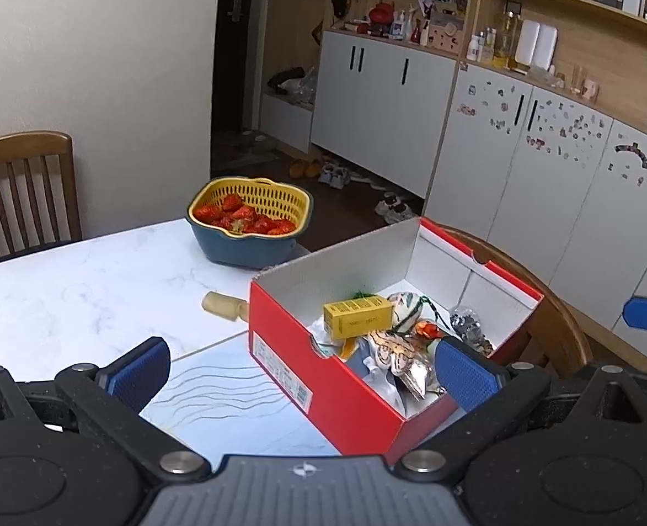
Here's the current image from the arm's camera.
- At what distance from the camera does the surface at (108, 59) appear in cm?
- 99.2 cm
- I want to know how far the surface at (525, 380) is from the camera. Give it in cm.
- 9.2 cm
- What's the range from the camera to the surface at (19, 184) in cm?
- 94.2 cm
